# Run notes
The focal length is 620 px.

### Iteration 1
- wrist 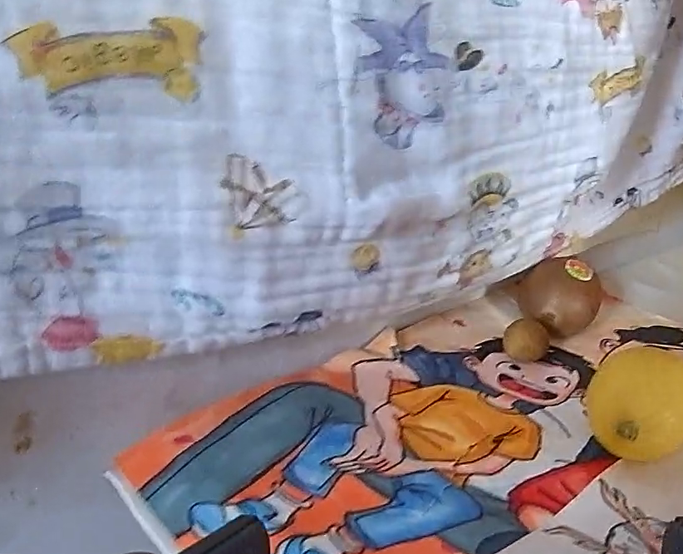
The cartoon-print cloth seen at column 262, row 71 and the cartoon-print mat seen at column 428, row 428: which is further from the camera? The cartoon-print mat
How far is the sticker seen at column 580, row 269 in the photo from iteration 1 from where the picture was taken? About 0.377m
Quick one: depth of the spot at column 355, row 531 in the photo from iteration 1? About 0.220m

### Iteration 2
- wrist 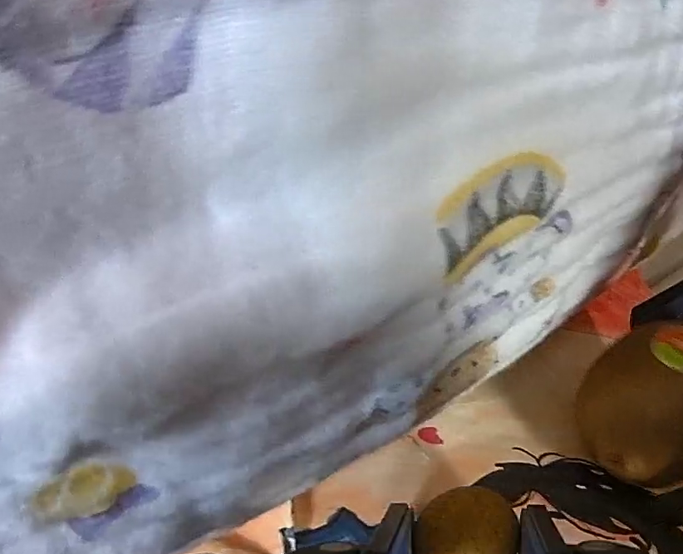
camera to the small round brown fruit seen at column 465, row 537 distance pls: About 0.136m
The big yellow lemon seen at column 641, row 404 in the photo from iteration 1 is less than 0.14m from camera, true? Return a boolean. False
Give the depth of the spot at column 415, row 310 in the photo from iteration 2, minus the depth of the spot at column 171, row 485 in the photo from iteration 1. -0.145m
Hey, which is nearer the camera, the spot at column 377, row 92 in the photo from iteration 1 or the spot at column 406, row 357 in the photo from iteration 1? The spot at column 377, row 92 in the photo from iteration 1
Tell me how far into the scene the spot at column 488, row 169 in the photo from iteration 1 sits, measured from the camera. About 0.305m
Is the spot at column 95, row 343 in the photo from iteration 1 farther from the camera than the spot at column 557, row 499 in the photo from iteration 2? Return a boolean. True
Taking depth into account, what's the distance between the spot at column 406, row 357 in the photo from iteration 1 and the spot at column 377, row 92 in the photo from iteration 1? About 0.157m
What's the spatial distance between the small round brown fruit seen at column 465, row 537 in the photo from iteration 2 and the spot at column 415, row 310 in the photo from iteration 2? About 0.071m
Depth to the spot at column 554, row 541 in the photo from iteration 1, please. About 0.214m
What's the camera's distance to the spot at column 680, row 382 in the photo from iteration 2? About 0.158m
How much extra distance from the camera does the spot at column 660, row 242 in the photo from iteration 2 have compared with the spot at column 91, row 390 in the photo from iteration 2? About 0.144m
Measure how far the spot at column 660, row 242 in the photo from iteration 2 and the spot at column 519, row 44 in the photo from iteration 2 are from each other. About 0.157m
